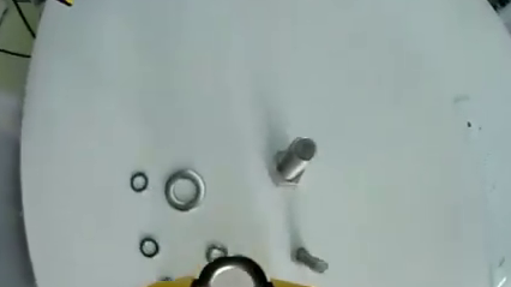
camera range to the washer at (185, 174) ... 23 cm
the washer at (185, 174)_width ... 3 cm
